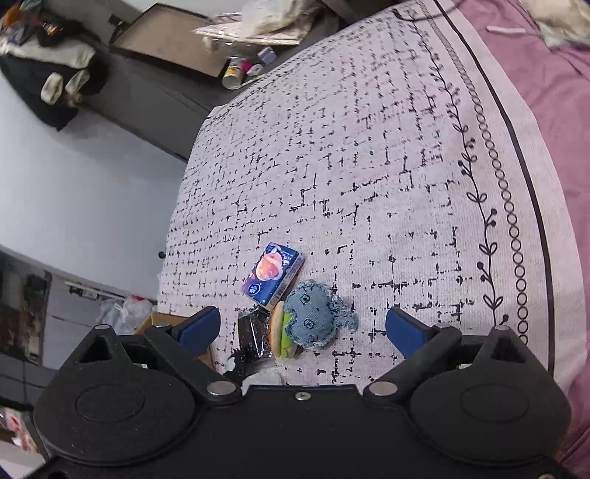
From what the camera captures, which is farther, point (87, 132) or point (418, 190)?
point (87, 132)

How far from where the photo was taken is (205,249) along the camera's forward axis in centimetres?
47.3

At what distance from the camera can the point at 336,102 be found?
0.359 m

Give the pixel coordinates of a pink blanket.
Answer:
[553,111]

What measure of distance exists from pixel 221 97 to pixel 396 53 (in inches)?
23.90

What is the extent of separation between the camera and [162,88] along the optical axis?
1.066 metres

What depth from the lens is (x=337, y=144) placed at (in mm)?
329

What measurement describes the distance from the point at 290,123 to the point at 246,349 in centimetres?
34.1

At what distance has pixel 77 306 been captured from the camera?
5.764ft

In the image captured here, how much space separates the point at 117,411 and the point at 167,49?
3.102 feet

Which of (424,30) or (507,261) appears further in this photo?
(424,30)

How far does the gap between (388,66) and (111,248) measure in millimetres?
1457

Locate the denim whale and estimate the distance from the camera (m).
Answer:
(313,316), 0.243 m

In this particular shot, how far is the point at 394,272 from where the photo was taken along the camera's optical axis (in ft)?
0.763

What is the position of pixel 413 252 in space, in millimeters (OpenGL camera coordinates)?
(96, -8, -226)

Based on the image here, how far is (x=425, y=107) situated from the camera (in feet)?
0.844

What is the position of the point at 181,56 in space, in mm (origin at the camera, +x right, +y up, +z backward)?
(-375, 576, -643)

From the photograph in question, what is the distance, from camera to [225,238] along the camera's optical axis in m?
0.426

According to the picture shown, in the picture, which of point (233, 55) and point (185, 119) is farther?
point (185, 119)
